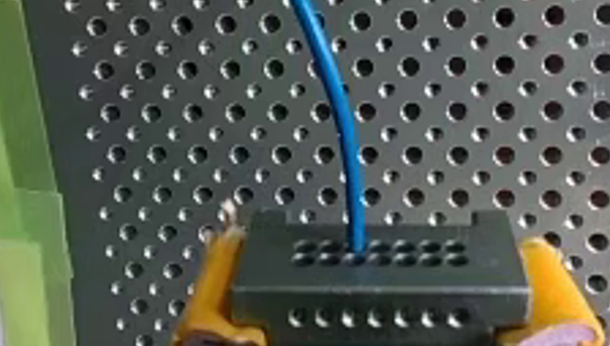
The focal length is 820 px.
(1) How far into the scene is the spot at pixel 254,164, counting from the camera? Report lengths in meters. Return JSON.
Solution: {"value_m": 0.380}
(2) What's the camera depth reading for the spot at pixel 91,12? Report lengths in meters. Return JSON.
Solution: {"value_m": 0.373}
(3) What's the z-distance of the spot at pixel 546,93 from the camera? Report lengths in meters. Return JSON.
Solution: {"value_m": 0.337}
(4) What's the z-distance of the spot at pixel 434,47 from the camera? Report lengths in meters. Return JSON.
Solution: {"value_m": 0.345}
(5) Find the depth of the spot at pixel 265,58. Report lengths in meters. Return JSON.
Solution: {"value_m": 0.361}
